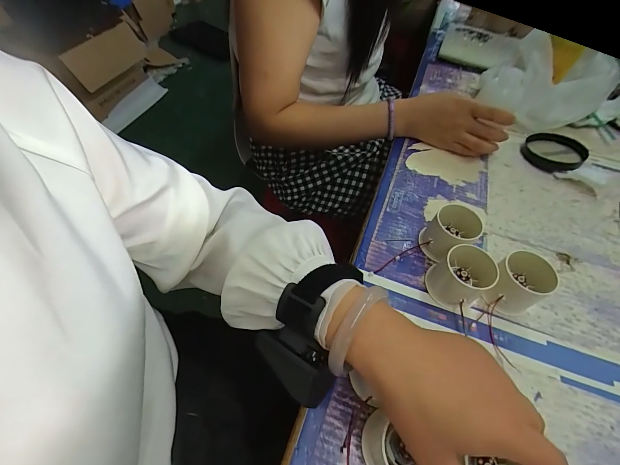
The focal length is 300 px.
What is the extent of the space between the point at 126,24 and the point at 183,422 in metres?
1.928

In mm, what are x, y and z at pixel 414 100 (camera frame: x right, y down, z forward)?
(161, -203, 460)

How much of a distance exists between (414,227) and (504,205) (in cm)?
14.8

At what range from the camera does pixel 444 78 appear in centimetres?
60.9

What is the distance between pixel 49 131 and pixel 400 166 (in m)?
0.405

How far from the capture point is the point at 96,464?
18.2 centimetres

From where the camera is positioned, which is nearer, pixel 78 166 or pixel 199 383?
pixel 78 166

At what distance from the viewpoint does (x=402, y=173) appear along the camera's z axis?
44.5 cm

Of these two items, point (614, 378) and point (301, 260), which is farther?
point (614, 378)

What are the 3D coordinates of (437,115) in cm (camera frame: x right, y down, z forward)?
(19.1, -17.5, 44.6)

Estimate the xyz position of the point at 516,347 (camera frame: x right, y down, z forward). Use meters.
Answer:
(0.209, 0.117, 0.303)

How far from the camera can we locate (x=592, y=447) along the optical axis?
256 mm

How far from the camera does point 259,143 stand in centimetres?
63.2

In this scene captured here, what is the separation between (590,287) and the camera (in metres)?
0.345

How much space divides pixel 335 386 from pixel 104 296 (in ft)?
0.659

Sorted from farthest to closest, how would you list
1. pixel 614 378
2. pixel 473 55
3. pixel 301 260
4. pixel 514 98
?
1. pixel 473 55
2. pixel 514 98
3. pixel 614 378
4. pixel 301 260

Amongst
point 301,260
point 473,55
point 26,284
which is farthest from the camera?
point 473,55

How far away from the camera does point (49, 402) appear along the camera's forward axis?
162 mm

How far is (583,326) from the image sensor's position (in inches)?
12.52

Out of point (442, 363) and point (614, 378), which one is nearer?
point (442, 363)

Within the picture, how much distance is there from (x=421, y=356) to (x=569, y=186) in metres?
0.431

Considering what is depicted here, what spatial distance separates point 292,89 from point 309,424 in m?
0.476

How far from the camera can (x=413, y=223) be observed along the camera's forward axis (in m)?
0.381
